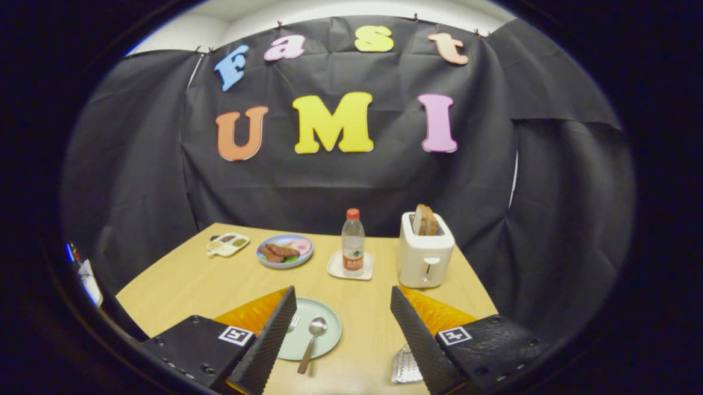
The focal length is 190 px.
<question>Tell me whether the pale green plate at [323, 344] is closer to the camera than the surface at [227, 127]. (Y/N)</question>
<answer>Y</answer>
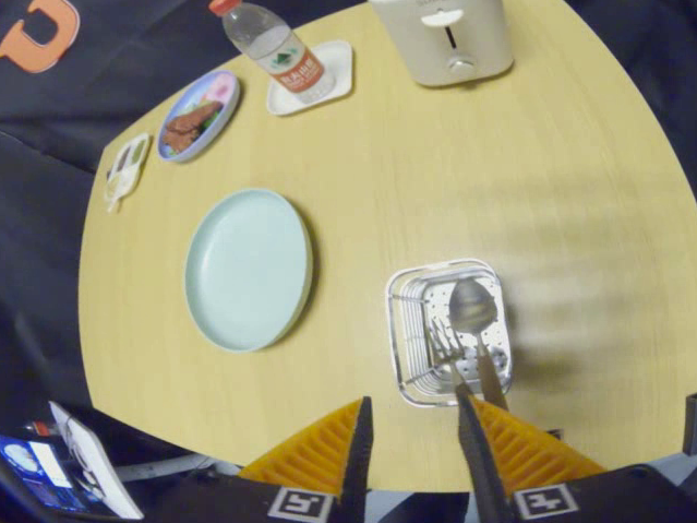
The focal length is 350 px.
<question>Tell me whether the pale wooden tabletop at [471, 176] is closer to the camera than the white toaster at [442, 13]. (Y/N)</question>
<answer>N</answer>
